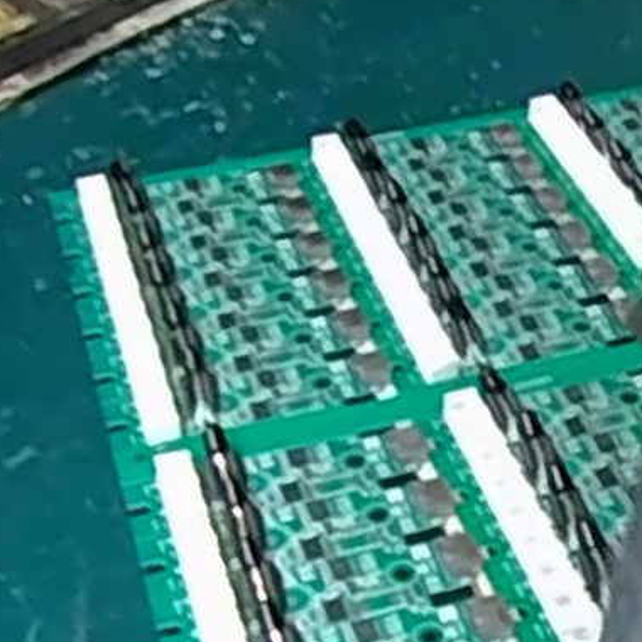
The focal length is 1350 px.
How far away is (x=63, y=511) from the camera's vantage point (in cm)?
28.1

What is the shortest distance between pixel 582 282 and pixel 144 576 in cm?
13.1

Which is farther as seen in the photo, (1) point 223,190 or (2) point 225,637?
(1) point 223,190

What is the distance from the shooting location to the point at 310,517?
0.891 feet

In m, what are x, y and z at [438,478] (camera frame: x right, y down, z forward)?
(0.024, 0.033, 0.277)

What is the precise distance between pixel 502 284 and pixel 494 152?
5.7cm

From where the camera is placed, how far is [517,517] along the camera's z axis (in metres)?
0.266

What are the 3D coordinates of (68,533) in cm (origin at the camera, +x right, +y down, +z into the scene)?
(-5.2, 4.4, 27.6)

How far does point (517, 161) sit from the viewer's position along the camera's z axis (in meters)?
0.367

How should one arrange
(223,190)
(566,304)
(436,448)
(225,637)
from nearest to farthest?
(225,637) < (436,448) < (566,304) < (223,190)

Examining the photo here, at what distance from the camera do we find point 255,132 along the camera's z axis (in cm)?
38.8

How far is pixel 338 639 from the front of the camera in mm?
248

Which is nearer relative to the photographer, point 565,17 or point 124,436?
point 124,436

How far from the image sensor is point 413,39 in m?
0.426

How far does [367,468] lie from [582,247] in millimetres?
93

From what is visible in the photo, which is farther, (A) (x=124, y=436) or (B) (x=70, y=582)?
(A) (x=124, y=436)

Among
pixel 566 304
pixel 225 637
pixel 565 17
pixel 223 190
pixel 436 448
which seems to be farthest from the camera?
pixel 565 17

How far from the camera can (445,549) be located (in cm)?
26.3

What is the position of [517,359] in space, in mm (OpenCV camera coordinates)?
(45, 9, 308)

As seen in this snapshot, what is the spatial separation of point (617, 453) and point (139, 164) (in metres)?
0.163

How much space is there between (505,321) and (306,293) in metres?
0.049

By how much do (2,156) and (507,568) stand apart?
199mm

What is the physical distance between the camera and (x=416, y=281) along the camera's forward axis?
0.326 m
